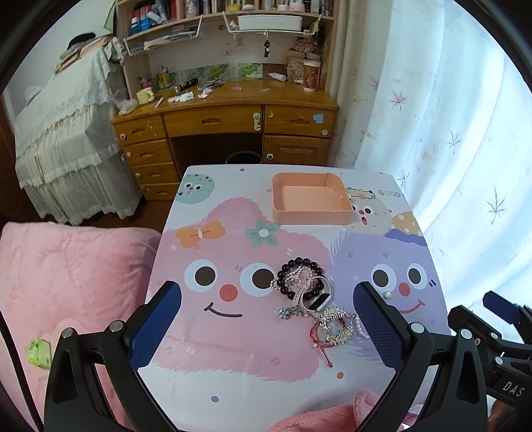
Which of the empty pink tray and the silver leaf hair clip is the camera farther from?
the empty pink tray
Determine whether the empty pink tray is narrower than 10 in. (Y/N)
Y
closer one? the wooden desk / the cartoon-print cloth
the cartoon-print cloth
